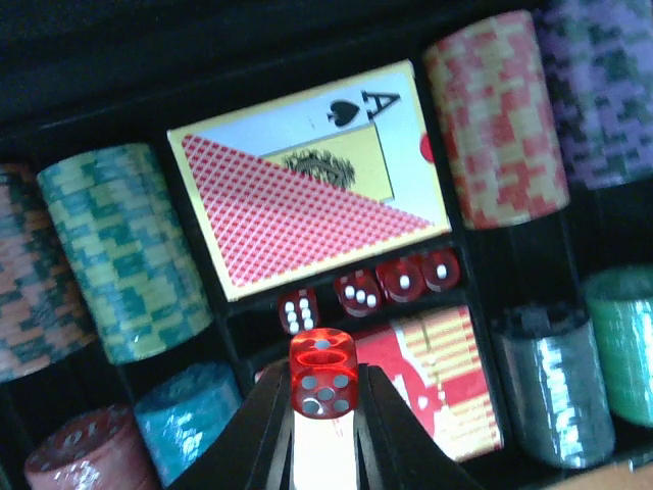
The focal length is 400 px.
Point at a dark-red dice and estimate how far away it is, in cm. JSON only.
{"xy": [322, 352], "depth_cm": 9.7}
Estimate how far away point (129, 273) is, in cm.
12.9
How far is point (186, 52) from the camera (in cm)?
12.4
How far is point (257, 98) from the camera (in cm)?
14.0
